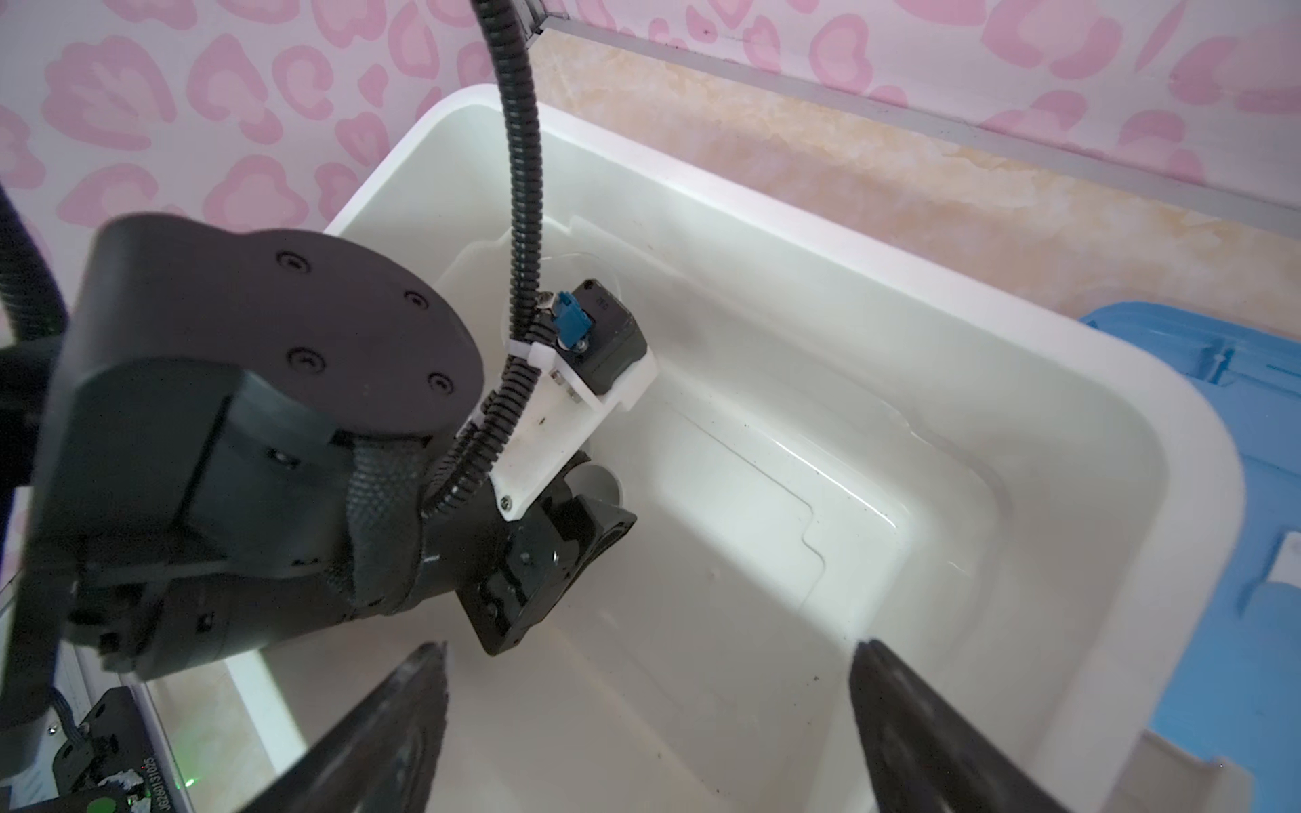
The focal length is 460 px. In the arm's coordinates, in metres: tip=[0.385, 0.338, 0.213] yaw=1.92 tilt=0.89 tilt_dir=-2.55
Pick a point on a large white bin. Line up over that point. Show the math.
Large white bin: pixel (874, 370)
Spot straight below the gripper: (736, 625)
Error right in the picture ≈ 0.072 m
Error up in the picture ≈ 0.088 m
Picture right, in the arm's axes = (cos(yaw), sin(yaw)) = (cos(1.92), sin(1.92)) = (-0.342, 0.940)
Picture up, in the arm's axes = (-sin(yaw), cos(yaw)) = (-0.940, -0.342)
Move = error right × picture right + error up × picture up = 0.072 × (-0.342, 0.940) + 0.088 × (-0.940, -0.342) = (-0.107, 0.038) m
Target = tip + move = (0.385, 0.338) + (-0.107, 0.038) = (0.278, 0.376) m
Distance to move = √((-0.107)² + 0.038²) = 0.114 m
Lined up to begin with (within 0.02 m)? 0.114 ≥ 0.02, so no
